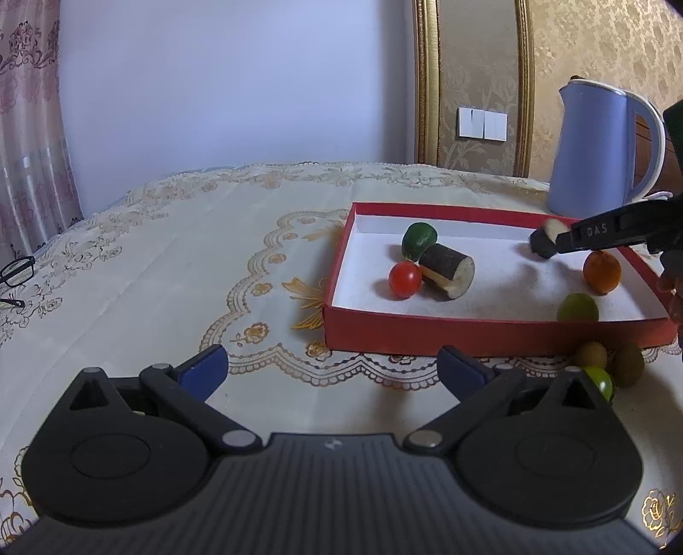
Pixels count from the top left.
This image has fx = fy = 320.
The point at x=358, y=55 has a depth from the camera of 802 mm.
The camera is separated from the point at x=274, y=186 by 528 mm.
The camera depth at the point at x=171, y=268 is 302 mm.
Seen from the camera, the point at x=170, y=198 lies at a depth of 528 mm.
